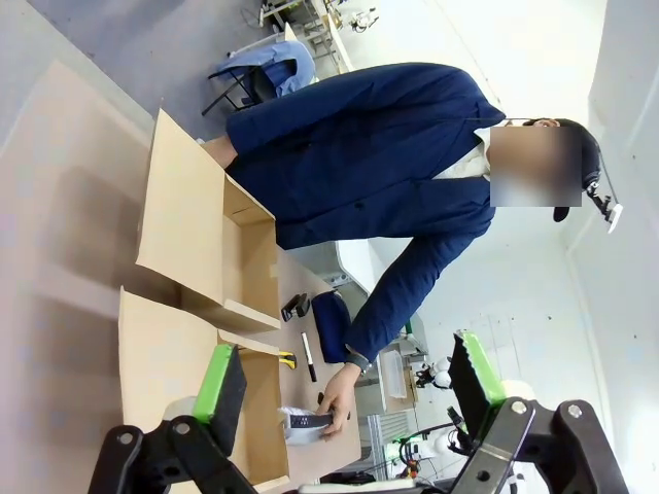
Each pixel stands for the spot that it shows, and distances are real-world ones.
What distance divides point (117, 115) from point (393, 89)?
1.680 ft

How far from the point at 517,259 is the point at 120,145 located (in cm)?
387.9

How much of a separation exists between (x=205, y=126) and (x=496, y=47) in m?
2.558

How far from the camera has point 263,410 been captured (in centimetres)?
62.3

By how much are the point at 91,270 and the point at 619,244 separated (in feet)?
11.667

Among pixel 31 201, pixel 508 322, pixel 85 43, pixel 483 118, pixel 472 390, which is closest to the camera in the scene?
pixel 472 390

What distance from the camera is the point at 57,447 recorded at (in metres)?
0.285

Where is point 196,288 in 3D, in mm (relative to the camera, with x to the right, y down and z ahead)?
(-176, 48, 471)

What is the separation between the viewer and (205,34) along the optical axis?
90.53 inches

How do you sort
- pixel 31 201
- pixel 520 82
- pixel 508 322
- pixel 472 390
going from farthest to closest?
pixel 508 322
pixel 520 82
pixel 31 201
pixel 472 390

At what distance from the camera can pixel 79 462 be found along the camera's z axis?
30.5cm

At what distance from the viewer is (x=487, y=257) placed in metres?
3.731

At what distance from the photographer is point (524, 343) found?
3175mm

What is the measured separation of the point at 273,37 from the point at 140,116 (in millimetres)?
1333

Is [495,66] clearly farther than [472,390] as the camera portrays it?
Yes

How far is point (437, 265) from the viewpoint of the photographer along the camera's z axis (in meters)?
0.891

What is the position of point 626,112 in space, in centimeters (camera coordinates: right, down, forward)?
(239.6, -112.7, 216.6)

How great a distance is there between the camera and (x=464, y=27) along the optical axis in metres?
2.754

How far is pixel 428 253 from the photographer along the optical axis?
0.887 meters

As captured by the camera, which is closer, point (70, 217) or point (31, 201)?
point (31, 201)

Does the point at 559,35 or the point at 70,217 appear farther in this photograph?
the point at 559,35

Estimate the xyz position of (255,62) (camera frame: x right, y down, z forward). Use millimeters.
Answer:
(-464, -1202, 2122)

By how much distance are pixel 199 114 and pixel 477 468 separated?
2.340m
